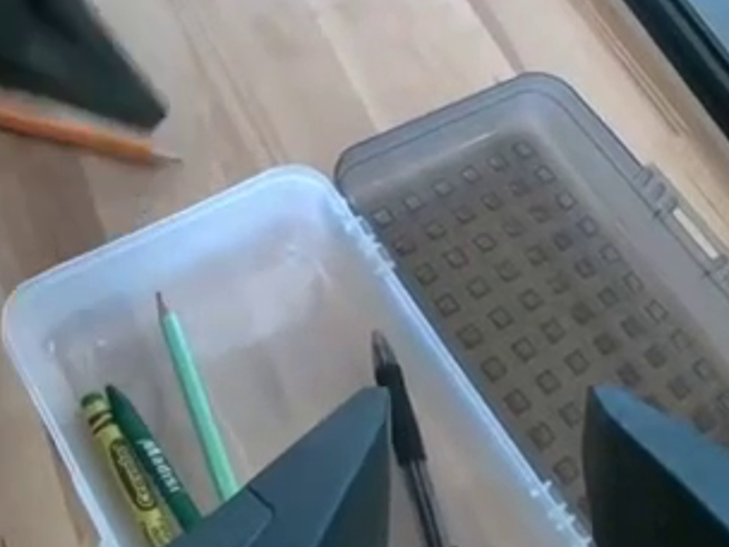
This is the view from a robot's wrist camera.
Depth comparison of the black pen seen at (430, 521) and the surface at (631, 267): the farther is the surface at (631, 267).
Between the surface at (269, 159) and the green pencil seen at (202, 433), the one that comes first in depth is the green pencil seen at (202, 433).
Between the surface at (516, 341) and the surface at (200, 1), the one closer to the camera is the surface at (516, 341).
As far as I can tell, the surface at (509, 397) is 0.320 metres from the camera.
The surface at (497, 447) lies at roughly 0.276 metres from the camera.
